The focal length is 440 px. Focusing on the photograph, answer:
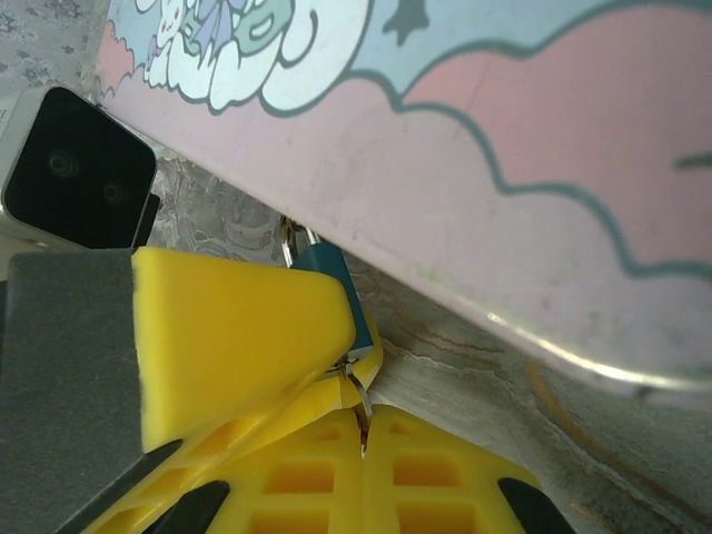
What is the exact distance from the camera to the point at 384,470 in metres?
0.07

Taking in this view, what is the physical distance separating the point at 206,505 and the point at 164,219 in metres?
0.25

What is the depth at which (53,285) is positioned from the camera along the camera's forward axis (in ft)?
0.21

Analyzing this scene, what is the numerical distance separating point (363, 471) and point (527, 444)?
0.05 m

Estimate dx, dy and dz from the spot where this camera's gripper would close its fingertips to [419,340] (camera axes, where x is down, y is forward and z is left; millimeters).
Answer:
(-14, 30, -17)

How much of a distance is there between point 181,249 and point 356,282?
14.8cm

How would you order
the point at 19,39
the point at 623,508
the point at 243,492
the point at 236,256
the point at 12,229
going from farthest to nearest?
1. the point at 19,39
2. the point at 236,256
3. the point at 12,229
4. the point at 623,508
5. the point at 243,492

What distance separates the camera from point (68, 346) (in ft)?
0.21

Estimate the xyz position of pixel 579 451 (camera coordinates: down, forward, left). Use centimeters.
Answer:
(3.9, 9.0, -4.6)

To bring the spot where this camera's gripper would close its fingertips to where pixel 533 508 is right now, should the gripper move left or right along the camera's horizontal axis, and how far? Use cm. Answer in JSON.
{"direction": "right", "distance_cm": 2.2}

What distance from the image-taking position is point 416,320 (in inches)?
4.96

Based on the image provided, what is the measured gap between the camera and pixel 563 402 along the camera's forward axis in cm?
9.4

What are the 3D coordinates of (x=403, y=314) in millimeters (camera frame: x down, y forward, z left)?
(14, 130, -13)

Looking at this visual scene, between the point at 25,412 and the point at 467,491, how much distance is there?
0.06 m

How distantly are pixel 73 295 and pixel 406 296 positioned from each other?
0.09 m

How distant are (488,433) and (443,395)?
0.050ft

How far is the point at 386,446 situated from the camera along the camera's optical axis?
0.244ft

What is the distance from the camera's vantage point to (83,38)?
1.996ft

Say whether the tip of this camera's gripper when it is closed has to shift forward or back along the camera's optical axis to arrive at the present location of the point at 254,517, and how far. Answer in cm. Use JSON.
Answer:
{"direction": "back", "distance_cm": 3.5}

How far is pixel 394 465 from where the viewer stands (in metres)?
0.07

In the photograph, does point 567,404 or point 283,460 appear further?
point 567,404

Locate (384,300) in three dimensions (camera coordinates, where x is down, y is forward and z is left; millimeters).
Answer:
(11, 135, -8)

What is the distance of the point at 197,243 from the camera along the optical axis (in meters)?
0.24

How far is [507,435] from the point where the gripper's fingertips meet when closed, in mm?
35

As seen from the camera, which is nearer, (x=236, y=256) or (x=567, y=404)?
(x=567, y=404)

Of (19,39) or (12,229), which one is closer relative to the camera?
(12,229)

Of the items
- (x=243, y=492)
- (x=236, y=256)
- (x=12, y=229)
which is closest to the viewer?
(x=243, y=492)
